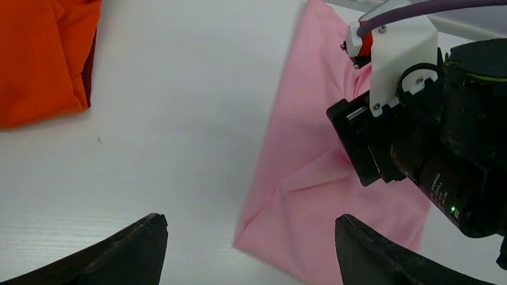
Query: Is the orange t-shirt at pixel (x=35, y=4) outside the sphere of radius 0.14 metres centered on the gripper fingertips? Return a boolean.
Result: true
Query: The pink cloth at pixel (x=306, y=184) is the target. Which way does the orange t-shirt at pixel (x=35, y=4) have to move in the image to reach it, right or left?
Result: right
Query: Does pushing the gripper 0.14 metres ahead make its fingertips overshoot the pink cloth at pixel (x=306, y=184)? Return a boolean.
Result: false
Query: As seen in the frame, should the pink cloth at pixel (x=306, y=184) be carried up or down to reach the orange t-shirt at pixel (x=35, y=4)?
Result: up
